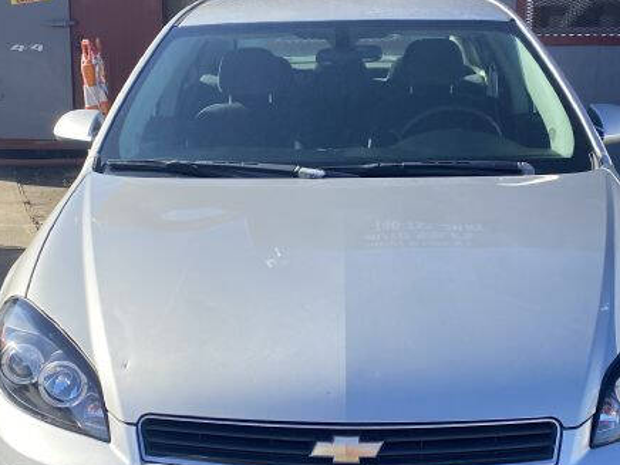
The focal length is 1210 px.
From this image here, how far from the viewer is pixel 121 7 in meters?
10.2

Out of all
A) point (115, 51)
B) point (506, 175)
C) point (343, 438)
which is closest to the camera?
point (343, 438)

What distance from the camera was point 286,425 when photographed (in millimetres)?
2561

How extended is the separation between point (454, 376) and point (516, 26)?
84.8 inches

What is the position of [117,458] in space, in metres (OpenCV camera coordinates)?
(-0.42, 0.49, 2.60)

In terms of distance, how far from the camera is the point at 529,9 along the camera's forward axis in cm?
890

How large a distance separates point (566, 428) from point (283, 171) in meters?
1.45

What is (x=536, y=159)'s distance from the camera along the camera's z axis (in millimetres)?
3878

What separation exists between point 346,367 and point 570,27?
676cm

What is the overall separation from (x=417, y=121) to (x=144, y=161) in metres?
0.91

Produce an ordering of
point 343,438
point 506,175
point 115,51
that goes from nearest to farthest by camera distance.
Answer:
point 343,438
point 506,175
point 115,51

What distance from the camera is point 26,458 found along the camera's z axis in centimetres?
271

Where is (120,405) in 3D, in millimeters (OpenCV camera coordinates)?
(-419, 383, 2654)

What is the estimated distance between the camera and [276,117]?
404 centimetres

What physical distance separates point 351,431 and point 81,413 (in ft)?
2.05

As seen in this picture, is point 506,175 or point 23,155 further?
point 23,155

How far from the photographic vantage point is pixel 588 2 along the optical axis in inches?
351

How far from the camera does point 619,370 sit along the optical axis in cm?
273

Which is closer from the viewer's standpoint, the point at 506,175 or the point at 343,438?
the point at 343,438

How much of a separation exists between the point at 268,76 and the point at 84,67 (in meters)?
5.85

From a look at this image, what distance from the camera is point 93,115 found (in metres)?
4.54

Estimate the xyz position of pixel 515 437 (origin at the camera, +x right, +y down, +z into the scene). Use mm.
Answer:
(440, 439, 2591)

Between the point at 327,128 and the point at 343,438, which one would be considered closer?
the point at 343,438
